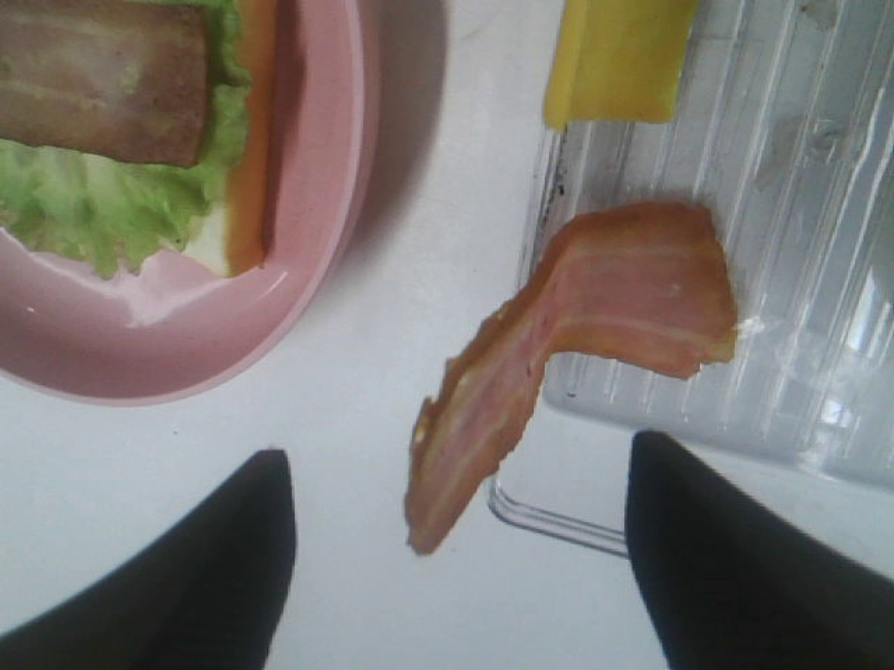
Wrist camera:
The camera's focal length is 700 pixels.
### In this photo, would you say the bacon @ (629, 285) is down or up from the sandwich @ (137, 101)?
down

### Which is it in the photo: is the plate @ (162, 334) up or down from the sandwich?
down

### Relative to the lettuce, is the gripper on the right or the left in this photo?
right

### For moving the lettuce to the plate @ (162, 334), state the direction in the image: up or down.
down

### Which sideways move, left or right, gets the gripper away from the plate @ (162, 334)?
right

### Can you tell me whether moving the gripper 4 centimeters forward would leave its fingertips short of the bacon? Return a boolean.
true

